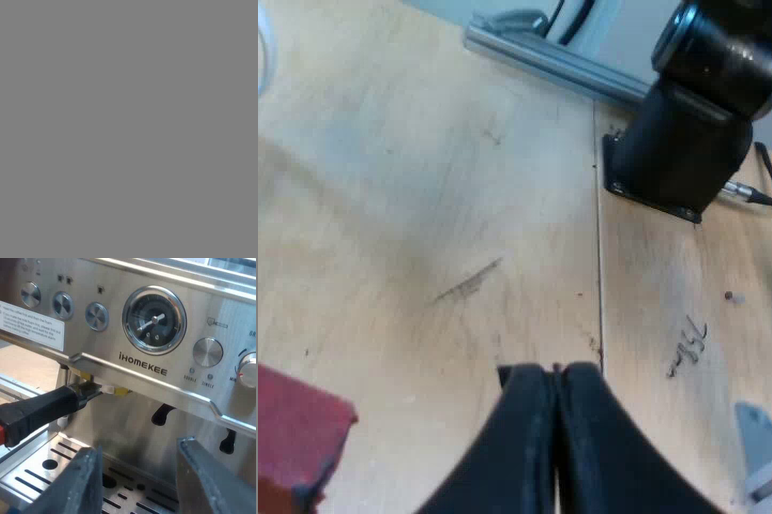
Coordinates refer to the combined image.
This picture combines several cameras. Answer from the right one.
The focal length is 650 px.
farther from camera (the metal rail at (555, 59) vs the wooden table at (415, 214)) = the metal rail
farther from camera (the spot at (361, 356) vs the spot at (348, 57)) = the spot at (348, 57)
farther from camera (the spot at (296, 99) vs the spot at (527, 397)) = the spot at (296, 99)
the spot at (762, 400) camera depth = 44.8 centimetres
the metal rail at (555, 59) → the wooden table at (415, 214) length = 25.9 centimetres
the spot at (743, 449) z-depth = 41.2 centimetres
